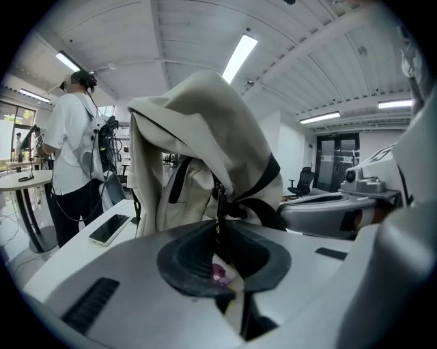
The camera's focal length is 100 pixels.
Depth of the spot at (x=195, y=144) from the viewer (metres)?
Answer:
Approximately 0.105m
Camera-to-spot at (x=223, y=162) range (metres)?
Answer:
Approximately 0.119m
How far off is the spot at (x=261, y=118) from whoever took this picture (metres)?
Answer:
Approximately 3.539m
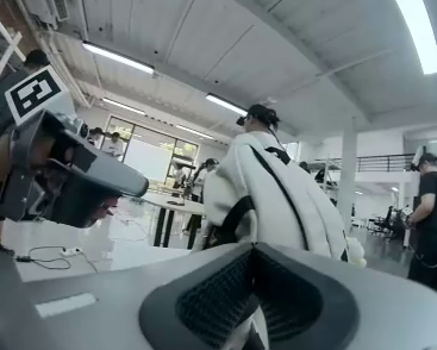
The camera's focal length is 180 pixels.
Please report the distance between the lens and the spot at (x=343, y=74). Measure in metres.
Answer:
Approximately 1.860m
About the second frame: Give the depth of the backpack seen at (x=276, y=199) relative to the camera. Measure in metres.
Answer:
Approximately 0.267m
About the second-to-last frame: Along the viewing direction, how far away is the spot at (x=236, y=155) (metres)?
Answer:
Approximately 0.125m
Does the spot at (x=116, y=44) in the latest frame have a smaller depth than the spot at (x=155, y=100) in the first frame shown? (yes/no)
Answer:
No
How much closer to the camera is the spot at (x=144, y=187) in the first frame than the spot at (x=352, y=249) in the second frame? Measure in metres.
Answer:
0.241m
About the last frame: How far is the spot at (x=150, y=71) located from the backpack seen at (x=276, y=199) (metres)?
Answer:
Approximately 3.192m
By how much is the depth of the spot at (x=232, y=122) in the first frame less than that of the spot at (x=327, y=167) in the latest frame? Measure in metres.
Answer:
2.527m
